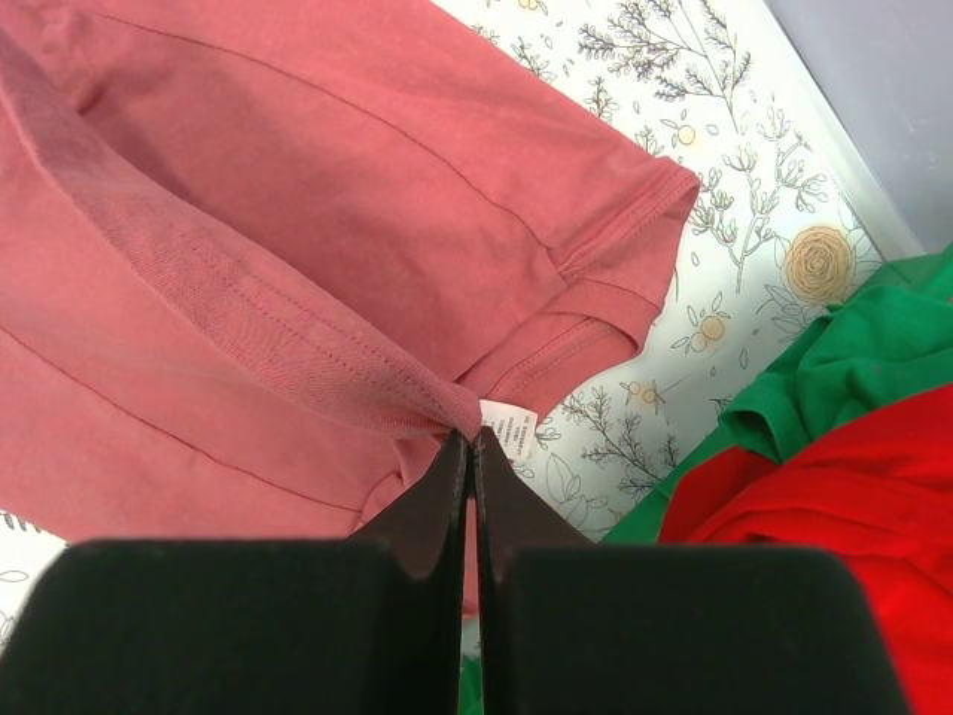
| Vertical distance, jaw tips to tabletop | 126 mm. |
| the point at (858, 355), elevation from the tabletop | 80 mm. |
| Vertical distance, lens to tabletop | 270 mm. |
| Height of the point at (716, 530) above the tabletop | 106 mm. |
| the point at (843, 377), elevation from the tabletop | 83 mm. |
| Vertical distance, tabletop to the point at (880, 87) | 21 mm. |
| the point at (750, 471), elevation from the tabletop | 77 mm. |
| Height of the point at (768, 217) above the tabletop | 0 mm. |
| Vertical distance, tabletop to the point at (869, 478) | 123 mm. |
